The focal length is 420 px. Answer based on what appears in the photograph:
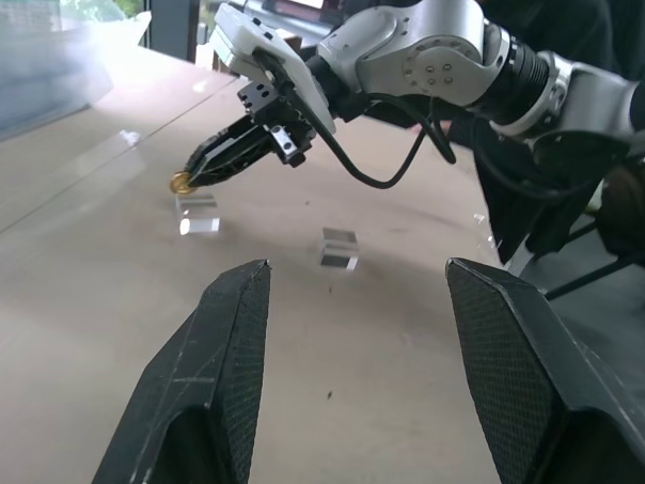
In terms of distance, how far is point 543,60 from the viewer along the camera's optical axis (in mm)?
301

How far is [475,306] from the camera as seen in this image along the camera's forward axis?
0.086 m

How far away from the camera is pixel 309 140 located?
0.296 m

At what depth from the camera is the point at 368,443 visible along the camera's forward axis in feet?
0.731

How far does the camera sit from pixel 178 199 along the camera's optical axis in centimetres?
33.5

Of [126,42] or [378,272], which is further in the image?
[126,42]

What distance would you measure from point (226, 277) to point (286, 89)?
192 mm

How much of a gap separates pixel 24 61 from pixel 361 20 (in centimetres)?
30.2

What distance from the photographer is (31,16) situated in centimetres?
36.2

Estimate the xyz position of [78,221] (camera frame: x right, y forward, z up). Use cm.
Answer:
(-18.2, 31.3, 1.5)

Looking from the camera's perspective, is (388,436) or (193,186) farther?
(193,186)

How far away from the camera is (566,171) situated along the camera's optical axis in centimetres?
34.0

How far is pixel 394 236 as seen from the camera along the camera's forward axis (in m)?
0.394

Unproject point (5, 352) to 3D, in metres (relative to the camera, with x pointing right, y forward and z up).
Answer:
(-0.164, 0.215, -0.057)

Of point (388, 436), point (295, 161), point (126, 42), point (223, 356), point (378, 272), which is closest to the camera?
point (223, 356)

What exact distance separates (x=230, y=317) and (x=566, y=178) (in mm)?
371

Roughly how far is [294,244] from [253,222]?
41 mm

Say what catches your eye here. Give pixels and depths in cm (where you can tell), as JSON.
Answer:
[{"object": "small clear holder", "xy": [200, 215]}, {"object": "gold coin", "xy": [179, 183], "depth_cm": 33.0}]
